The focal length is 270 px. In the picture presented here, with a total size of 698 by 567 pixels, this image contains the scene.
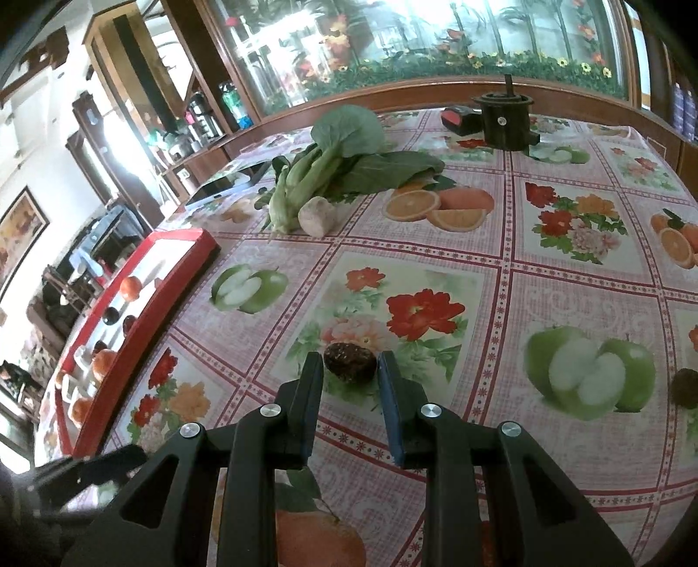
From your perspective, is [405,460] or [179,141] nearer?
[405,460]

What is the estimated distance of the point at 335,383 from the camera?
130mm

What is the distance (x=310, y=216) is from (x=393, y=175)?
0.093 m

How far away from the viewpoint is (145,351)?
0.645ft

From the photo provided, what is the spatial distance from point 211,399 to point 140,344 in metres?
0.108

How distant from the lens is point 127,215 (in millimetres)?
2741

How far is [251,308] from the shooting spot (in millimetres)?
185

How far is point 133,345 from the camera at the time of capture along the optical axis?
177 millimetres

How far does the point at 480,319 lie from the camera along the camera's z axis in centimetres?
12.7

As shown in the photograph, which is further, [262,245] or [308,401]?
[262,245]

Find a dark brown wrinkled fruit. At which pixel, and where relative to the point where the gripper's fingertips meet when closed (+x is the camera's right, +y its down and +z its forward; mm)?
(350, 363), offset (1, -3, -8)

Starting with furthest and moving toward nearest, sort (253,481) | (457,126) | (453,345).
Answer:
(457,126), (453,345), (253,481)

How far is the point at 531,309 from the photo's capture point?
0.119 metres

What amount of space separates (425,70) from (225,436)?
3.904 feet

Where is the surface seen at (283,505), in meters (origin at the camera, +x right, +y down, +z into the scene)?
(-0.030, 0.102, 0.094)

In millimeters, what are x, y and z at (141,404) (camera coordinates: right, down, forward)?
(-171, 95, 159)

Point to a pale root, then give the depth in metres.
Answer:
(318, 216), 0.200 metres

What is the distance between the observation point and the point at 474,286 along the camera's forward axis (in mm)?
141

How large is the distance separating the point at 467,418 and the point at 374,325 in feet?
0.232

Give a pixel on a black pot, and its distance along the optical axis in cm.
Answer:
[505,117], 20.2 cm
